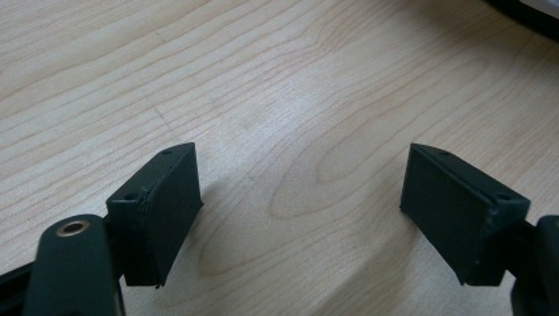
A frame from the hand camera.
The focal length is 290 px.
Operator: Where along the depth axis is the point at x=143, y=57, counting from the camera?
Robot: 5.4 in.
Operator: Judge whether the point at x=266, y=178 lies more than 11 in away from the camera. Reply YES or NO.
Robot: NO.
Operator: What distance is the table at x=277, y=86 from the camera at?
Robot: 5.2 in.
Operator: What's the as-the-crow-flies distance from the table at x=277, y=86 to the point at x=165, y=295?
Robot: 3.8 in.
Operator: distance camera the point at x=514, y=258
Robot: 2.6 in.
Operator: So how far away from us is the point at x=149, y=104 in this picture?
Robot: 5.0 in.
